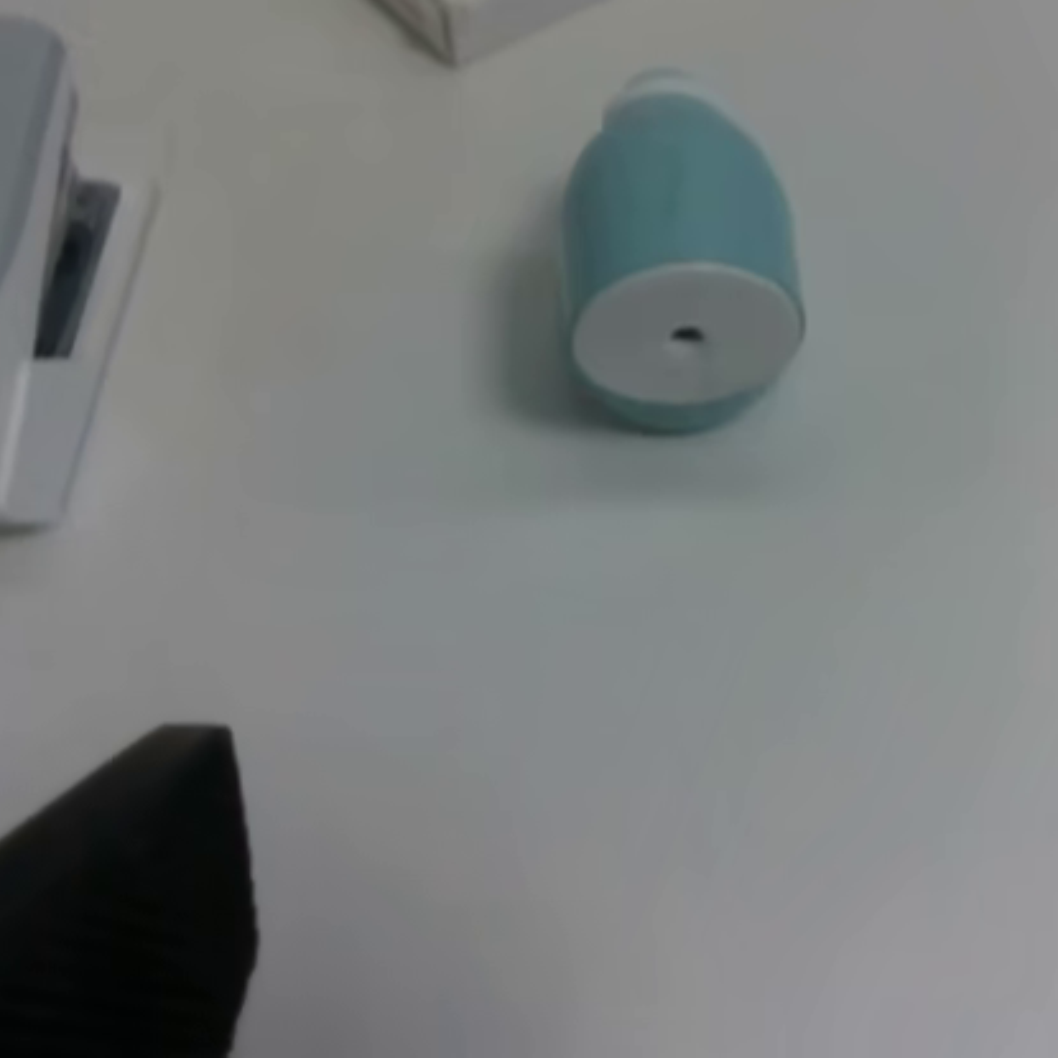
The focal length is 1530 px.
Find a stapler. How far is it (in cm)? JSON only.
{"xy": [14, 268], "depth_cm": 38.1}
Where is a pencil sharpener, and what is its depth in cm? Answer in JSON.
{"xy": [681, 286], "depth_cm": 37.5}
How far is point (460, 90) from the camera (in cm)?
52.6
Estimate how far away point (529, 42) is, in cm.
54.0
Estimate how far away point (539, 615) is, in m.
0.408
